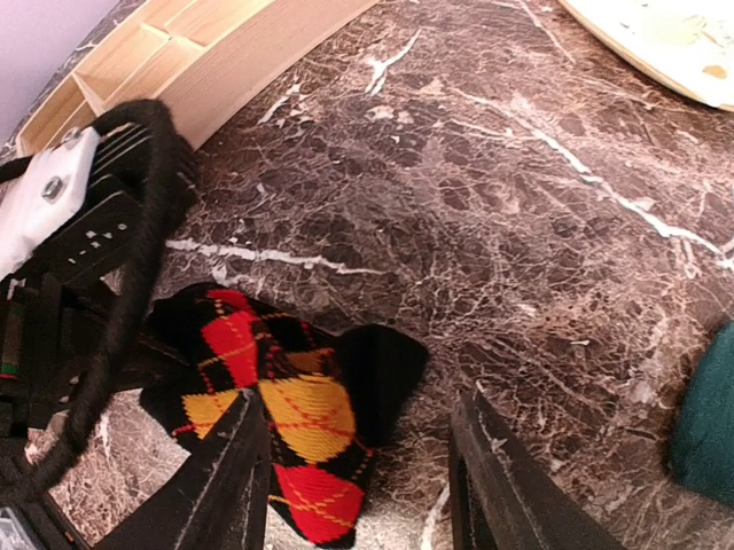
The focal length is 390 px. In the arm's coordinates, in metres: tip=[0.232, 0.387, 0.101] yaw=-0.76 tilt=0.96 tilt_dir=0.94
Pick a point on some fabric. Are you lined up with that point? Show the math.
Fabric: at (335, 394)
Going straight down, the gripper lands at: (399, 414)
Error right in the image ≈ -0.018 m
Error up in the image ≈ 0.008 m
Image right, in the arm's axes = (cos(yaw), sin(yaw)) = (cos(-0.76), sin(-0.76)) = (0.725, -0.689)
Image up, in the arm's axes = (-sin(yaw), cos(yaw)) = (0.689, 0.725)
Move = error right × image right + error up × image up = -0.018 × (0.725, -0.689) + 0.008 × (0.689, 0.725) = (-0.008, 0.018) m
Goal = tip + move = (0.232, 0.387) + (-0.008, 0.018) = (0.224, 0.405) m
Length of the move = √((-0.008)² + 0.018²) = 0.01970 m
Lined up (within 0.02 m)? 0.01970 < 0.02, so yes
